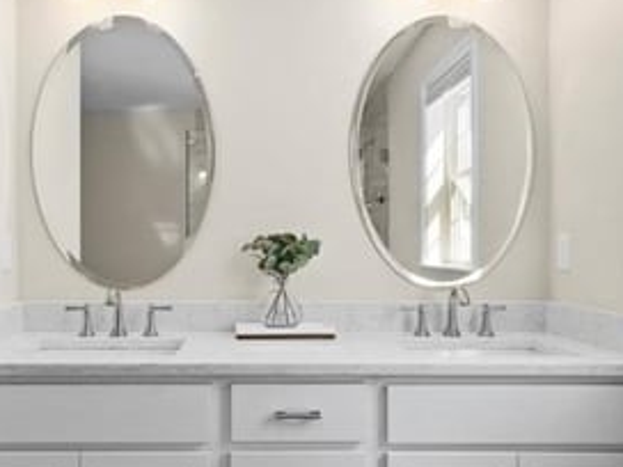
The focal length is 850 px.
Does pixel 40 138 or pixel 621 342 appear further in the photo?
pixel 40 138

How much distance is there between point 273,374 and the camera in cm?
213

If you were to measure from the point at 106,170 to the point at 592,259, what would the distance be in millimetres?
1549

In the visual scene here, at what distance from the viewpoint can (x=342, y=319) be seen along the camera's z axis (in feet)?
9.19

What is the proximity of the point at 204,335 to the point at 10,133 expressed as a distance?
0.91 m

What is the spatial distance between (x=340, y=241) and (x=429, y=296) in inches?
13.7

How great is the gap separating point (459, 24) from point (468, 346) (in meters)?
1.07

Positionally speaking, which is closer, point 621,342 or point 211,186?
point 621,342

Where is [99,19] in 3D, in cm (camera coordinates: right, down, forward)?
(-71, -71, 279)

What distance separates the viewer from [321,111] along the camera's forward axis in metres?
2.83

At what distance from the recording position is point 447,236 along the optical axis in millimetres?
2858

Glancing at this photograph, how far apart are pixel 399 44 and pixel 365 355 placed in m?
1.13

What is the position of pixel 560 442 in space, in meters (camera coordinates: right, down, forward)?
(0.62, 0.53, 2.17)

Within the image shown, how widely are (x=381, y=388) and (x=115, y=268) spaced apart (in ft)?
3.49

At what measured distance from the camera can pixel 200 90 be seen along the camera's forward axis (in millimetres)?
2810

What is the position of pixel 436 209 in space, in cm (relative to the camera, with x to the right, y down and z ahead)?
(41, -8, 287)

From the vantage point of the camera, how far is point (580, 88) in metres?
2.66

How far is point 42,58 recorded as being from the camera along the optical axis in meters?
2.79

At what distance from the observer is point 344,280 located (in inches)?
111

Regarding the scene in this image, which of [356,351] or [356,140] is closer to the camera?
[356,351]

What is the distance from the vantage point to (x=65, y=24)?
2790 mm
